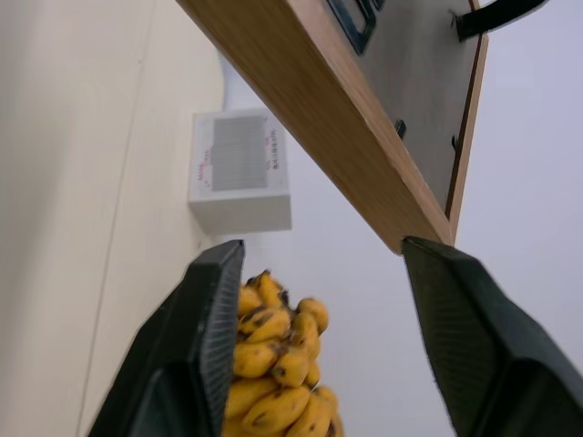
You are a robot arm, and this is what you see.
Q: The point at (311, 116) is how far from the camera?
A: 10.9cm
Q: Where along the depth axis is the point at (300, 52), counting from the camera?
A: 9.3cm
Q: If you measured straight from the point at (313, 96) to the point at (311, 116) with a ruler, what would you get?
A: 0.7cm
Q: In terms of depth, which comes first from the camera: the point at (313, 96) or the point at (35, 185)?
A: The point at (313, 96)
